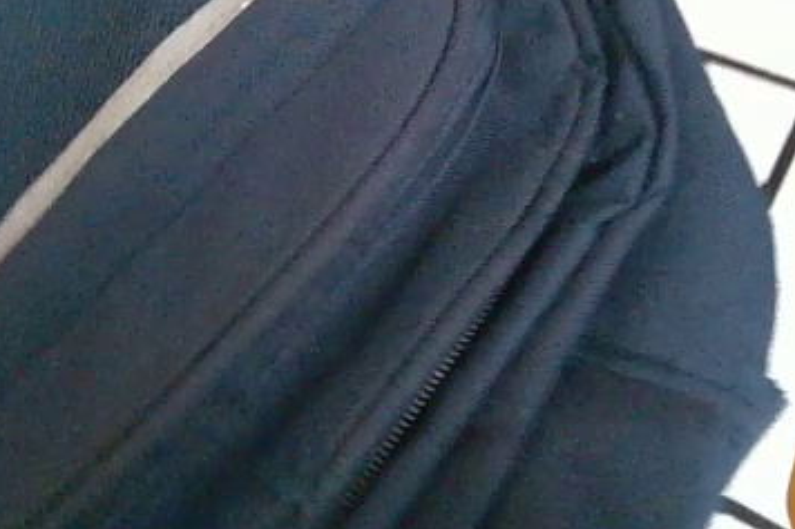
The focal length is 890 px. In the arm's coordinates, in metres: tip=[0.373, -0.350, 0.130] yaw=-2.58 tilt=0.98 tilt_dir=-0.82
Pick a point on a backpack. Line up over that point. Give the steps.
Backpack: pixel (170, 88)
Where the gripper would land: (459, 522)
Error right in the picture ≈ -0.053 m
Error up in the picture ≈ 0.084 m
Picture right, in the arm's axes = (cos(yaw), sin(yaw)) = (cos(-2.58), sin(-2.58)) = (-0.846, -0.533)
Picture up, in the arm's axes = (-sin(yaw), cos(yaw)) = (0.533, -0.846)
Move = error right × picture right + error up × picture up = -0.053 × (-0.846, -0.533) + 0.084 × (0.533, -0.846) = (0.090, -0.043) m
Target = tip + move = (0.373, -0.350) + (0.090, -0.043) = (0.463, -0.393) m
Length of the move = √(0.090² + (-0.043)²) = 0.100 m
Lined up before the move (within 0.02 m)? 0.100 ≥ 0.02, so no
